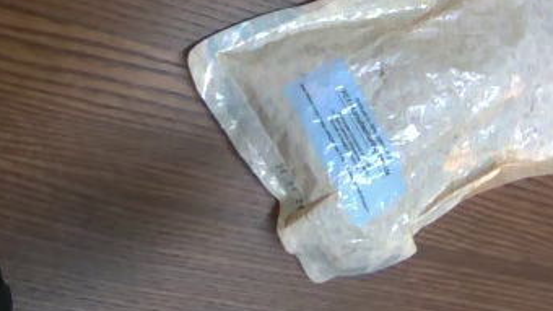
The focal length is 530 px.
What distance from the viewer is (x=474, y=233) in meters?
0.313

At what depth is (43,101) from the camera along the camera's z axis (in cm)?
24.9

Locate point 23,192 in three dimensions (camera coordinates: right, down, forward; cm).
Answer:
(-12.1, 1.8, 25.4)

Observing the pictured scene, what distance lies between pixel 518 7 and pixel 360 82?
9.8 centimetres

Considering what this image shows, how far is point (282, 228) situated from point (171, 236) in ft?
0.185

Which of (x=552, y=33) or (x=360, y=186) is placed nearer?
(x=360, y=186)

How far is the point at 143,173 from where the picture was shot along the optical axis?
26.5 cm

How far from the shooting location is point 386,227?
26.5cm

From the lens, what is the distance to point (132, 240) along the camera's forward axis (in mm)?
269

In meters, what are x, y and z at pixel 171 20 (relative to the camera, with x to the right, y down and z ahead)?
(-0.052, -0.067, 0.257)

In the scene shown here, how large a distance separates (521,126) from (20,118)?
25.0 cm

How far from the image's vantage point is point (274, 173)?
27.6cm

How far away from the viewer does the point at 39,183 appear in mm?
255

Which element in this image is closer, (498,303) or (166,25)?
(166,25)

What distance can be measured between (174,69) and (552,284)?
26.0 cm

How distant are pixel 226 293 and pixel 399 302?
99 mm

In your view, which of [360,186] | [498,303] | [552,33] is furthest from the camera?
[498,303]

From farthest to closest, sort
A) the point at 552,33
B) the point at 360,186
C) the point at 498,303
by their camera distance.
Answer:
1. the point at 498,303
2. the point at 552,33
3. the point at 360,186

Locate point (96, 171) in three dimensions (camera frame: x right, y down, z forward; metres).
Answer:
(-0.088, 0.008, 0.260)

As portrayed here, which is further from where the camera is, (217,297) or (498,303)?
(498,303)

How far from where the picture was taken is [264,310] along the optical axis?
0.291 metres

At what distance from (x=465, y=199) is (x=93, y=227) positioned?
205 mm

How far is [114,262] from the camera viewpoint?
0.882 ft
